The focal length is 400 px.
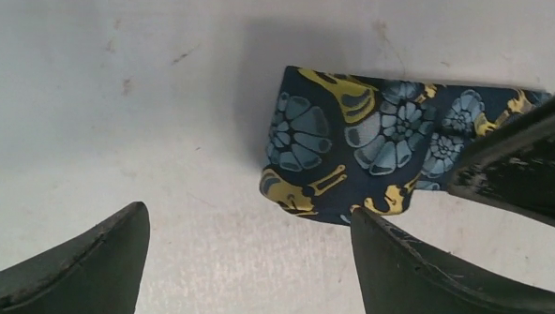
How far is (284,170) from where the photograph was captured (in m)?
0.19

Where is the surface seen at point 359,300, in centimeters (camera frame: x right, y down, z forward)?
(5.5, 9.7, 27.3)

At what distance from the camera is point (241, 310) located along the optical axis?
239mm

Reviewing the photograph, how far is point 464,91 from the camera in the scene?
27.5 centimetres

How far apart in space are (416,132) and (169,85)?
0.410 feet

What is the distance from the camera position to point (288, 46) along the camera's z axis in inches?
8.99

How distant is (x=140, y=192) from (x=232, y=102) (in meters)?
0.07

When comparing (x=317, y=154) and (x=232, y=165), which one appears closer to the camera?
(x=317, y=154)

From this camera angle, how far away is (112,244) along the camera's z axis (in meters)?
0.11

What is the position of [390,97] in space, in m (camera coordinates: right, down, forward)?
(0.050, -0.026, 0.182)

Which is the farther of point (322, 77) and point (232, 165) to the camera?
point (232, 165)

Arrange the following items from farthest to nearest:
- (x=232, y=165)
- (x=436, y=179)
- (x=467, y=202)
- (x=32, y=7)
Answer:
(x=467, y=202) > (x=436, y=179) > (x=232, y=165) > (x=32, y=7)

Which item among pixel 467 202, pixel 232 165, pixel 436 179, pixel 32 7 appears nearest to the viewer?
pixel 32 7

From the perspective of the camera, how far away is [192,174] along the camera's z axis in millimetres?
216

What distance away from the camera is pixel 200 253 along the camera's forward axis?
224 mm

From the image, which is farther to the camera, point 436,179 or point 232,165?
point 436,179

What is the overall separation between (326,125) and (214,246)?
9.8 cm

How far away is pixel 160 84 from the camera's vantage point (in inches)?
8.01

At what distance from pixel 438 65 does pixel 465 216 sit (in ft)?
0.37

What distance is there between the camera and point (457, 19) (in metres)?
0.27

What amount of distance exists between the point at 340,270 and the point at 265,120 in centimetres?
11.1

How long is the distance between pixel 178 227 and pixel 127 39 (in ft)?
0.33

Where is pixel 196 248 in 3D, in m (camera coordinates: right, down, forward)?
(-0.046, 0.052, 0.222)
